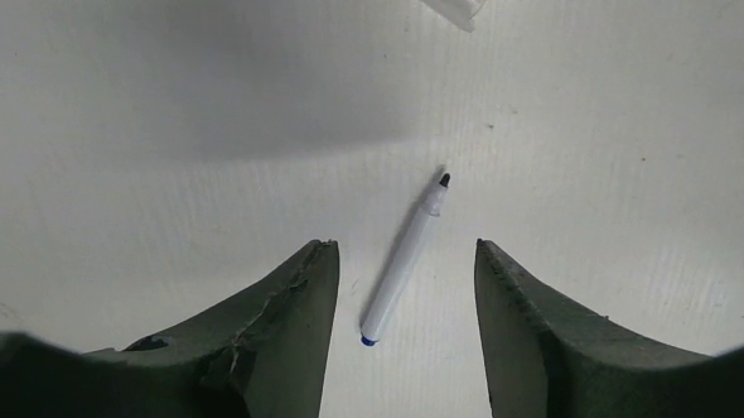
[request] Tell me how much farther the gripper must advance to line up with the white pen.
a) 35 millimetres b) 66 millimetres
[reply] a) 35 millimetres
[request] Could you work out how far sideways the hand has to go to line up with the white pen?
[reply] 5 millimetres to the right
